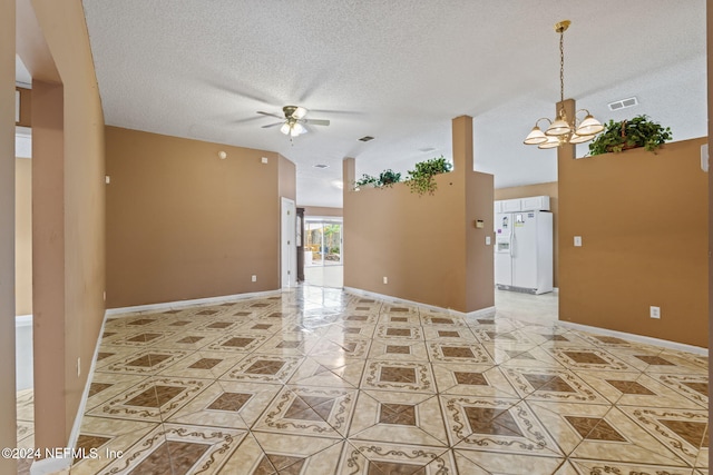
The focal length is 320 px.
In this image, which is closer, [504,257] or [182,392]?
[182,392]

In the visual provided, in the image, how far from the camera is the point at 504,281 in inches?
287

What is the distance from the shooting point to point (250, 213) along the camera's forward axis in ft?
20.1

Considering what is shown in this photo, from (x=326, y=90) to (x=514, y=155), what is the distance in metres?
4.20

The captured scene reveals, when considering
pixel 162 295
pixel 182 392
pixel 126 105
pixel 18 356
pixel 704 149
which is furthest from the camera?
pixel 162 295

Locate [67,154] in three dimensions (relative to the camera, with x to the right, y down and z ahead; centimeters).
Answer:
(-165, -48, 186)

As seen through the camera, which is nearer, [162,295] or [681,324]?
[681,324]

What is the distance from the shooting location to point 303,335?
3881 millimetres

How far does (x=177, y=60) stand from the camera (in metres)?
3.17

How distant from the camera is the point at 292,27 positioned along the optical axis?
8.80 feet

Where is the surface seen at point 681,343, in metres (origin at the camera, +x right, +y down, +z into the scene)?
(3.33, 1.08, 3.32)

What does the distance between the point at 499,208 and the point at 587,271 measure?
13.7 ft

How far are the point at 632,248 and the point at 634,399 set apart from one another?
2034mm

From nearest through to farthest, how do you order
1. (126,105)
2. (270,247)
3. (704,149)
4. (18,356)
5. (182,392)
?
(704,149) → (182,392) → (18,356) → (126,105) → (270,247)

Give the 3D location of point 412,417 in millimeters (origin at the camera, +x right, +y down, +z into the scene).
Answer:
(366, 1173, 2109)

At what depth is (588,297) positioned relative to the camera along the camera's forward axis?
4.04m

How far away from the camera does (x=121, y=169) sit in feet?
16.0

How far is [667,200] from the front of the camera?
342 centimetres

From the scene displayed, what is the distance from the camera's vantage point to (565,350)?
3.35m

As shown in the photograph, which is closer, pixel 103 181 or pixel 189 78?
pixel 189 78

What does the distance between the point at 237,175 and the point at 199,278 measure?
1.97 m

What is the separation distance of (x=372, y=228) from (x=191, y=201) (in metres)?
3.22

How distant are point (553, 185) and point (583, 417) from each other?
714cm
